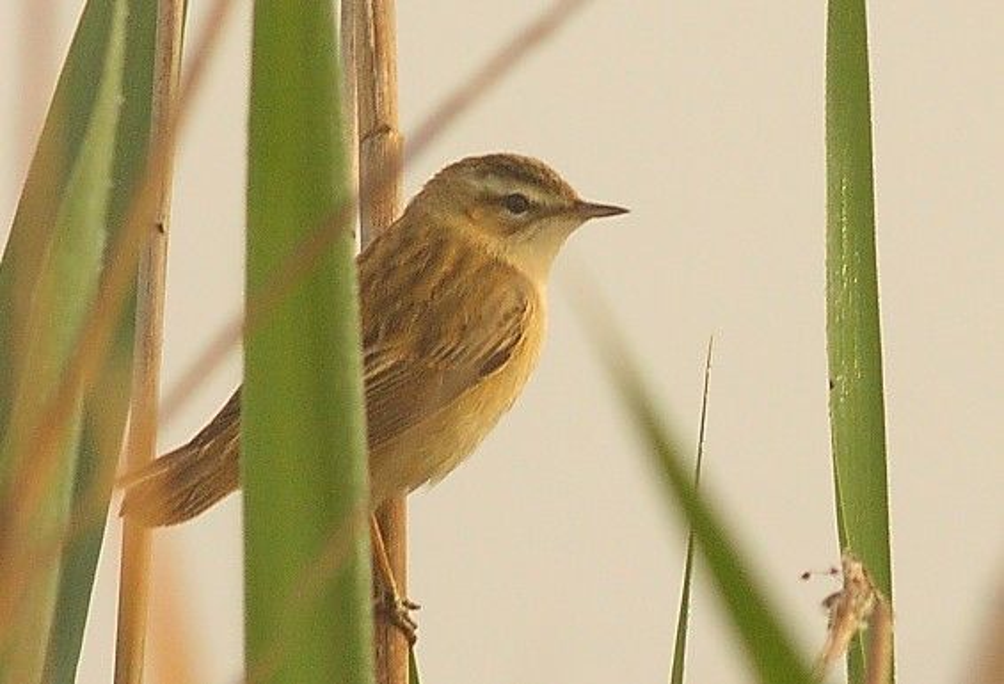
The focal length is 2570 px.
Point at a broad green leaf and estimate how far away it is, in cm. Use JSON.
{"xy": [111, 373], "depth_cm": 56.8}
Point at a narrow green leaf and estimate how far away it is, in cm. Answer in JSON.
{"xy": [708, 530], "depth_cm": 45.6}
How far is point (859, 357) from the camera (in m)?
0.58
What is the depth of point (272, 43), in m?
0.48
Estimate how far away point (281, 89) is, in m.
0.48
